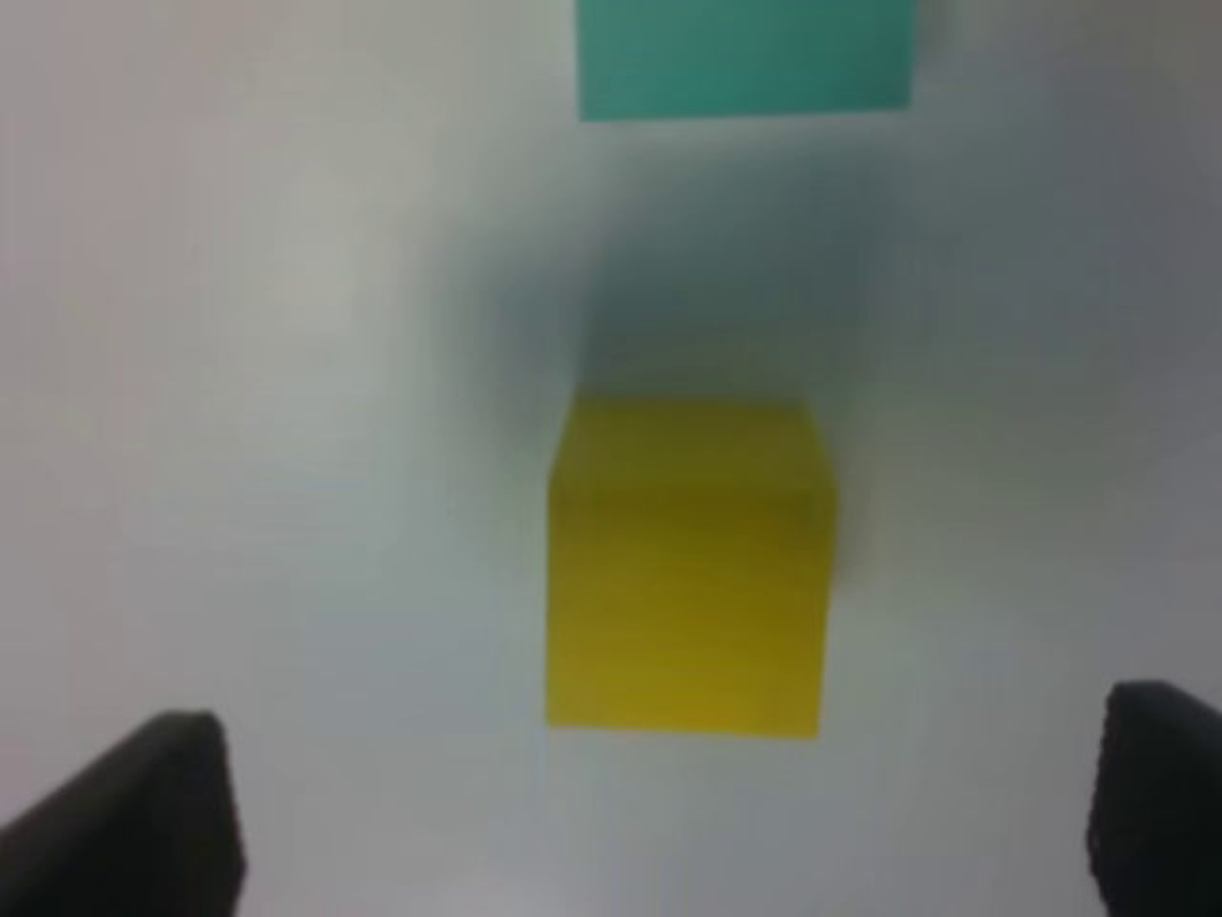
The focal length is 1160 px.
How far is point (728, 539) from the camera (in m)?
0.161
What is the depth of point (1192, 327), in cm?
18.9
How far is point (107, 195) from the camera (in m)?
0.189
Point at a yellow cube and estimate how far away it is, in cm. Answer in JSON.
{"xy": [690, 564], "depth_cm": 16.2}
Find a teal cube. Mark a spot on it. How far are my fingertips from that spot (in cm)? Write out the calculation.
Where the fingertips would meet: at (639, 749), depth ≈ 12.0 cm
Teal cube: at (745, 54), depth ≈ 14.1 cm
Ahead = object depth - fingertip depth = 14.1 - 12.0 = 2.1 cm
Right of the fingertips ≈ 1.3 cm
Down from the fingertips ≈ -7.9 cm
Distance = √(ahead² + right² + down²) = √(2.1² + 1.3² + (-7.9)²) = 8.3 cm
